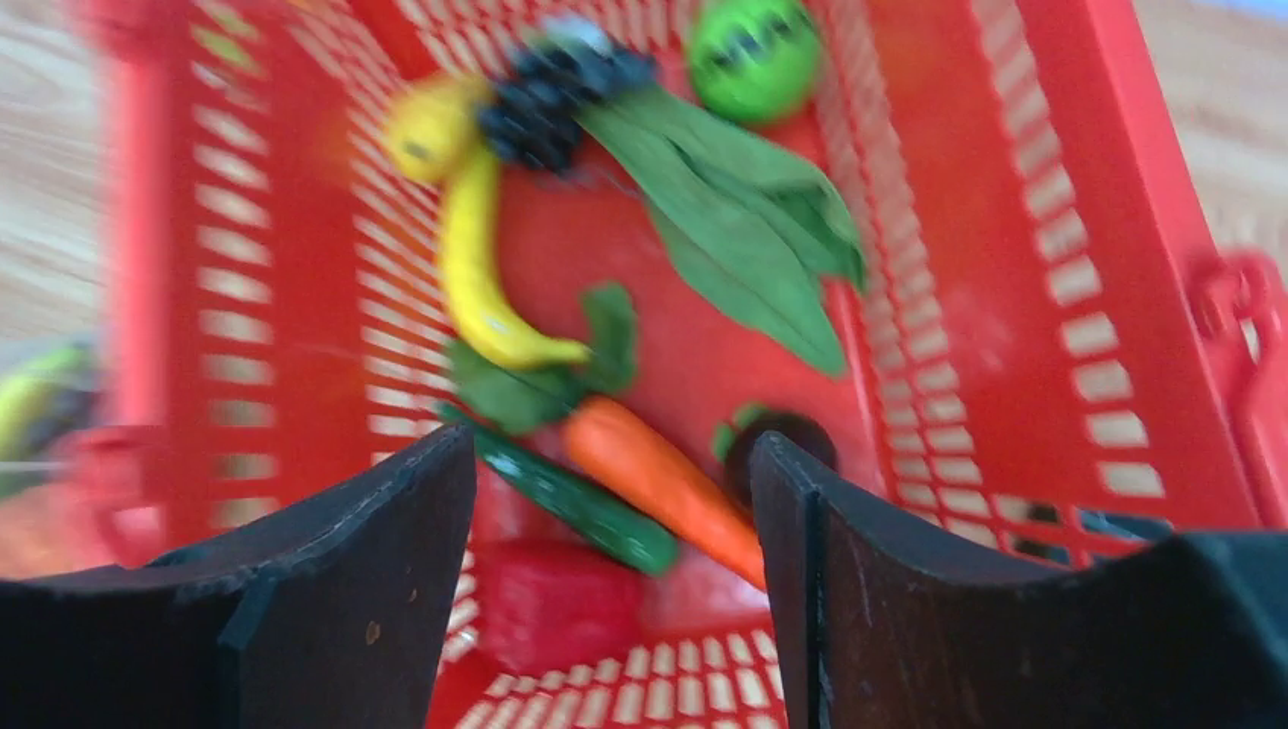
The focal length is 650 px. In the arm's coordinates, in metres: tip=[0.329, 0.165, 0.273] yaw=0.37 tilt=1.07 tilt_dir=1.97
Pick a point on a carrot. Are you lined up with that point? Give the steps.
Carrot: at (658, 477)
Spot straight below the gripper: (654, 467)
Error right in the picture ≈ 0.002 m
Error up in the picture ≈ -0.006 m
Picture right, in the arm's axes = (cos(yaw), sin(yaw)) = (cos(0.37), sin(0.37)) = (0.932, 0.362)
Picture up, in the arm's axes = (-sin(yaw), cos(yaw)) = (-0.362, 0.932)
Move = error right × picture right + error up × picture up = 0.002 × (0.932, 0.362) + (-0.006) × (-0.362, 0.932) = (0.004, -0.005) m
Goal = tip + move = (0.329, 0.165) + (0.004, -0.005) = (0.333, 0.160) m
Distance to move = √(0.004² + (-0.005)²) = 0.006 m
Lined up (within 0.02 m)? 0.006 < 0.02, so yes
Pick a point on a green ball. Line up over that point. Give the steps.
Green ball: at (749, 56)
Spot straight below the gripper: (654, 467)
Error right in the picture ≈ 0.056 m
Error up in the picture ≈ 0.225 m
Picture right, in the arm's axes = (cos(yaw), sin(yaw)) = (cos(0.37), sin(0.37)) = (0.932, 0.362)
Picture up, in the arm's axes = (-sin(yaw), cos(yaw)) = (-0.362, 0.932)
Move = error right × picture right + error up × picture up = 0.056 × (0.932, 0.362) + 0.225 × (-0.362, 0.932) = (-0.029, 0.230) m
Goal = tip + move = (0.329, 0.165) + (-0.029, 0.230) = (0.300, 0.395) m
Distance to move = √((-0.029)² + 0.230²) = 0.232 m
Already lined up (within 0.02 m)? 0.232 ≥ 0.02, so no
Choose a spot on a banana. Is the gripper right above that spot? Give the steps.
Banana: at (479, 290)
Spot straight below the gripper: (654, 467)
Error right in the picture ≈ -0.104 m
Error up in the picture ≈ 0.105 m
Picture right, in the arm's axes = (cos(yaw), sin(yaw)) = (cos(0.37), sin(0.37)) = (0.932, 0.362)
Picture up, in the arm's axes = (-sin(yaw), cos(yaw)) = (-0.362, 0.932)
Move = error right × picture right + error up × picture up = -0.104 × (0.932, 0.362) + 0.105 × (-0.362, 0.932) = (-0.135, 0.060) m
Goal = tip + move = (0.329, 0.165) + (-0.135, 0.060) = (0.194, 0.225) m
Distance to move = √((-0.135)² + 0.060²) = 0.148 m
Lined up (within 0.02 m)? 0.148 ≥ 0.02, so no
